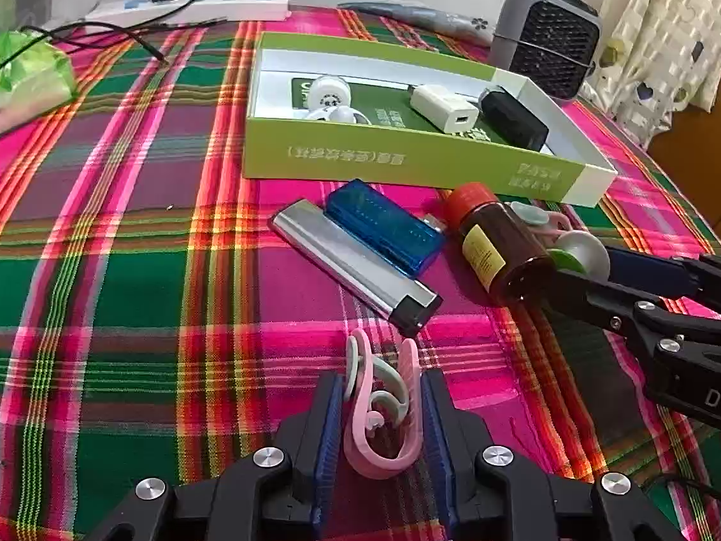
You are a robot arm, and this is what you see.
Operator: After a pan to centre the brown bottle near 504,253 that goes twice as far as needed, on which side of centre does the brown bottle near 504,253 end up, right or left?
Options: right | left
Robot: left
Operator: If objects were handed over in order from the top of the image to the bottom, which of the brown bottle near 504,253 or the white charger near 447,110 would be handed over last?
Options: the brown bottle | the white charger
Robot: the brown bottle
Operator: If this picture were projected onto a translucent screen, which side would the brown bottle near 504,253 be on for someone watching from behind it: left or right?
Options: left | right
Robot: left
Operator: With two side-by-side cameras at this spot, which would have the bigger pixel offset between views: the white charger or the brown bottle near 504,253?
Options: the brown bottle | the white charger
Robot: the brown bottle
